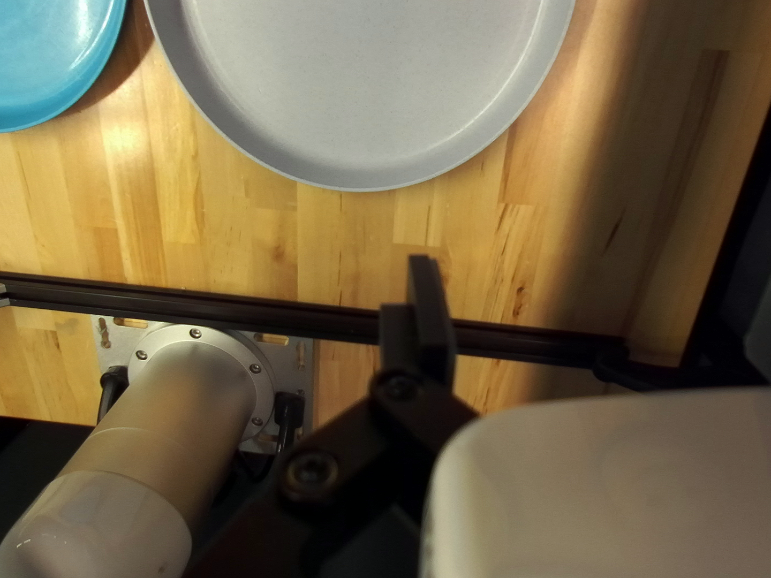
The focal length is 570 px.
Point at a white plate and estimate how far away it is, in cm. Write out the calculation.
Position in the image: (361, 91)
Edge pixels: (189, 95), (533, 95)
Size in pixels = 533 - 189 = 344 px
Actual size ≈ 21.4 cm
Depth = focal length · actual size / size in pixels = 570 · 21.4 / 344 = 35.5 cm
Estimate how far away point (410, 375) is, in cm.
10.6
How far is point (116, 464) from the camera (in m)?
0.34
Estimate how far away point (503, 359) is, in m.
0.43
